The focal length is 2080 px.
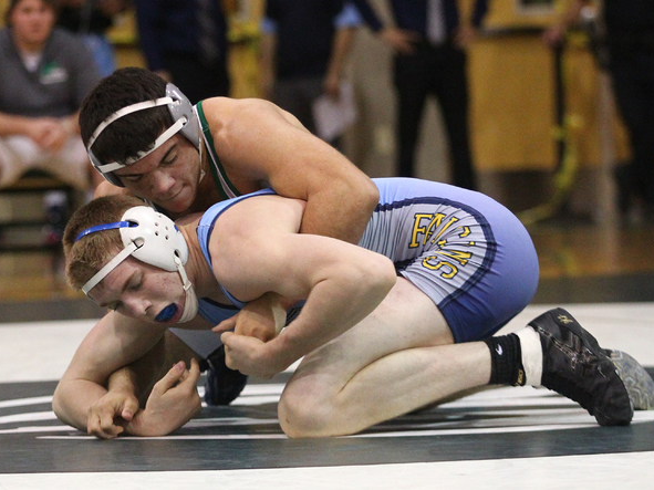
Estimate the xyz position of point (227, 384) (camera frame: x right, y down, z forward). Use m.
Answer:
(-0.22, 0.31, 4.58)

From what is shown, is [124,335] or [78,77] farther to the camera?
[78,77]

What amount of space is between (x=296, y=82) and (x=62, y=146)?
106 inches

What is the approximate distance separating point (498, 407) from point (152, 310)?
873 millimetres

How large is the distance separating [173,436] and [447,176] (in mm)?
11715

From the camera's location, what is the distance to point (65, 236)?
152 inches

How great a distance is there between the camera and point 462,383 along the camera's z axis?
3933mm

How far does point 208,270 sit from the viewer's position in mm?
3920

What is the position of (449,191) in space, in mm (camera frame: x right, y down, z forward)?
(264, -114, 4472)

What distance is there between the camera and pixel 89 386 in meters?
4.16

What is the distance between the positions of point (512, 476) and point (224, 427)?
121 centimetres

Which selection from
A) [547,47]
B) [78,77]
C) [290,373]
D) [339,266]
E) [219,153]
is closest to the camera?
[339,266]

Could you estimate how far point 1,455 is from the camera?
3.53 m

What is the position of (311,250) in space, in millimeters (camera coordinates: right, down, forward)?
(-26, 9, 3557)

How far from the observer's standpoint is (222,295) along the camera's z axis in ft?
13.3

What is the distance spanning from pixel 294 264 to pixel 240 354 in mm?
204

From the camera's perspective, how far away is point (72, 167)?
1019 cm

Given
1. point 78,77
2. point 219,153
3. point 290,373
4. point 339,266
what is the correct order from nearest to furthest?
point 339,266, point 219,153, point 290,373, point 78,77

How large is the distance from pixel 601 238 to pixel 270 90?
2.45m

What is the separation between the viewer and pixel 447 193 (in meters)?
4.46

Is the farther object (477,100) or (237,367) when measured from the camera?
(477,100)

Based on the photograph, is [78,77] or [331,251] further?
[78,77]

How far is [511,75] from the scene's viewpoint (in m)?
15.3
